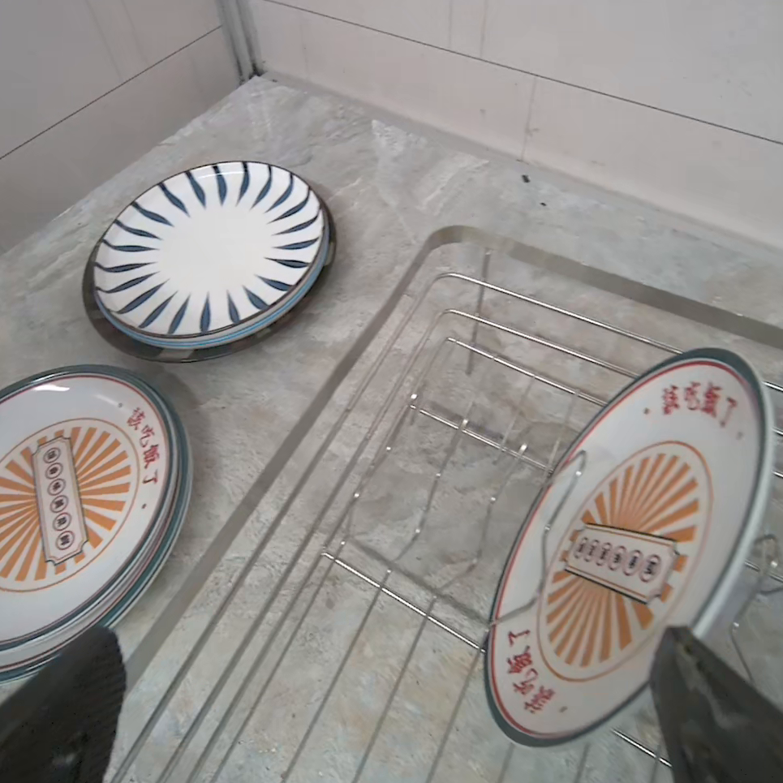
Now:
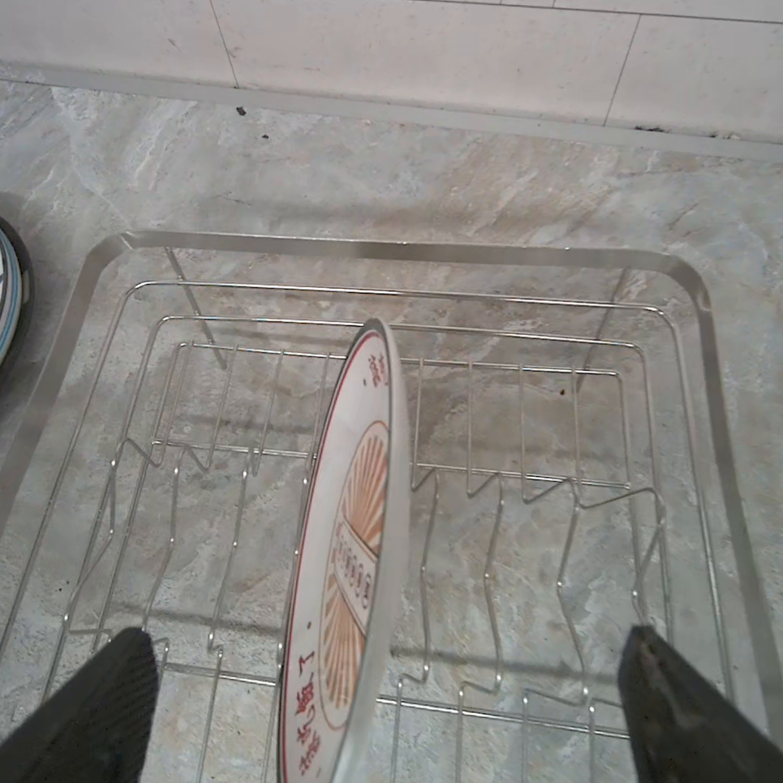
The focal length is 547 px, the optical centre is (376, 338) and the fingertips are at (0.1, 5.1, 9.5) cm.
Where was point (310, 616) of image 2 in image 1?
[529, 599]
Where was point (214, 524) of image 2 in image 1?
[433, 497]
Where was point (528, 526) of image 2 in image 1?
[746, 625]
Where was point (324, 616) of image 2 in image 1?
[548, 600]
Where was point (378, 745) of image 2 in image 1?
[552, 762]
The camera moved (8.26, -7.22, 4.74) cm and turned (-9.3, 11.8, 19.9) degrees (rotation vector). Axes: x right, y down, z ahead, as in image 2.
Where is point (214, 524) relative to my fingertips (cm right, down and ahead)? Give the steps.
Match in image 1: (433, 497)
Lens distortion: small
With the camera's turn undone = (433, 497) rotated by (9.3, -11.8, -19.9) degrees = (356, 396)
Parallax in x = 356 - 214 = 142 px
Pixels from centre = 356 - 376 = -20 px
Depth = (focal length * move right - pixels from centre * move ahead) / parallax = (547 * 8.26 - (-20) * 4.74) / 142 = (4518.22 - (-94.8)) / 142 = 4613.02 / 142 = 32.5 cm
Right of the camera ≈ -9.6 cm
Down from the camera ≈ 10.2 cm
Offset = (right, down, depth) - fingertips = (-9.6, 10.2, 32.5) - (0.1, 5.1, 9.5) = (-9.7, 5.1, 23.0) cm
Would closing now pinch that exact spot? no
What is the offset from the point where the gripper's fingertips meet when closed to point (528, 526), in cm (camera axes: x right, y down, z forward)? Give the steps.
Match in image 1: (746, 625)
Lens distortion: small
With the camera's turn undone = (746, 625) rotated by (9.3, -11.8, -19.9) degrees = (636, 396)
Parallax in y = 396 - 526 = -130 px
Pixels from centre = 396 - 338 = 58 px
Depth = (focal length * move down - pixels from centre * move ahead) / parallax = (547 * (-7.22) - 58 * 4.74) / (-130) = (-3949.34 - 274.92) / (-130) = -4224.26 / (-130) = 32.5 cm
Right of the camera ≈ 9.0 cm
Down from the camera ≈ 10.4 cm
Offset = (right, down, depth) - fingertips = (9.0, 10.4, 32.5) - (0.1, 5.1, 9.5) = (8.9, 5.3, 23.0) cm
Would closing now pinch that exact spot? no
